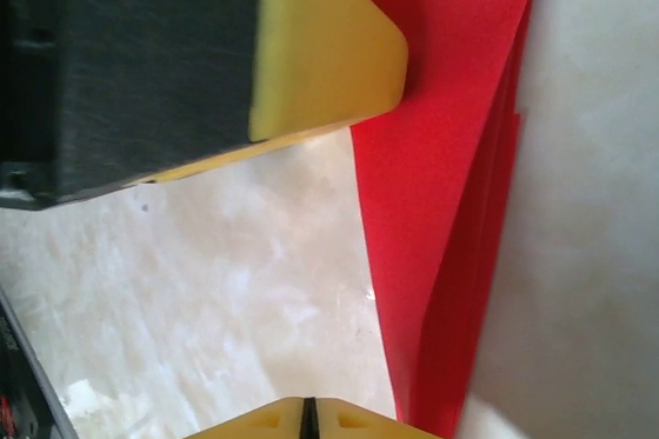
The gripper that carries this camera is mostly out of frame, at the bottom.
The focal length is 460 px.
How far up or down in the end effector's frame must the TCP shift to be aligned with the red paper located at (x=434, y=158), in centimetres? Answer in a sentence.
In the gripper's own frame, the vertical correction needed to align with the red paper located at (x=434, y=158) is 4.5 centimetres up.
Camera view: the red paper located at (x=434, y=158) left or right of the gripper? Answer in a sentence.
Compared with the jaws, the red paper located at (x=434, y=158) is off to the right.
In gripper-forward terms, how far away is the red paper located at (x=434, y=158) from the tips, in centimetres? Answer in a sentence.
Measured along the approach axis, the fingertips are short of the red paper located at (x=434, y=158) by 3.1 centimetres.
